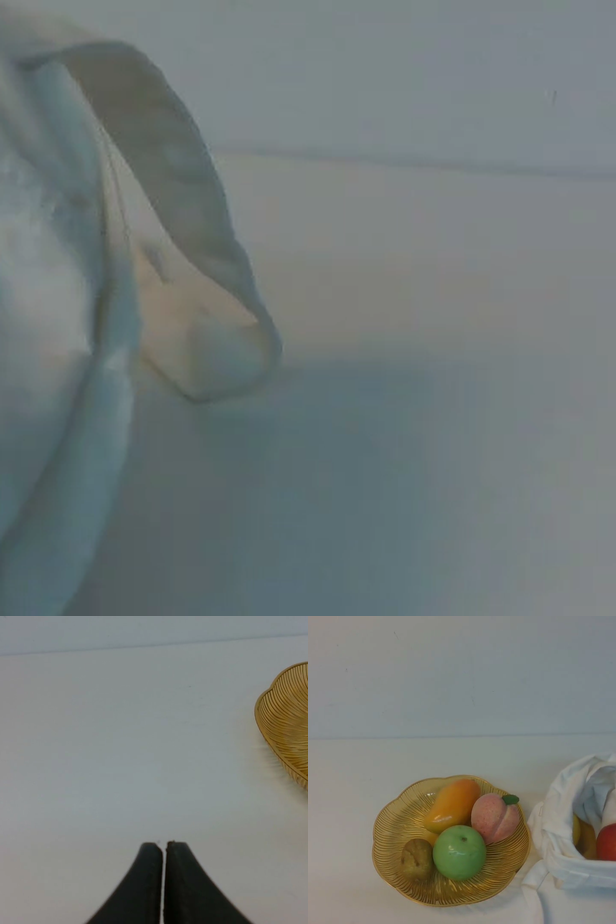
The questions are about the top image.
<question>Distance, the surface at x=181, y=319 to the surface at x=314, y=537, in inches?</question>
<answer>3.0 inches</answer>
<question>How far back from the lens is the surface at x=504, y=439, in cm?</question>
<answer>43.3 centimetres</answer>
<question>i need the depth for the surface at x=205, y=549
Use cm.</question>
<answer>37.7 centimetres</answer>
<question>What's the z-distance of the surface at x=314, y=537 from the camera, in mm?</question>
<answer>386 millimetres</answer>
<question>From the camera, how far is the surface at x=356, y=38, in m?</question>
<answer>0.563 metres</answer>
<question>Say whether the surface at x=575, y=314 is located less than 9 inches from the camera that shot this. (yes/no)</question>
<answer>no</answer>
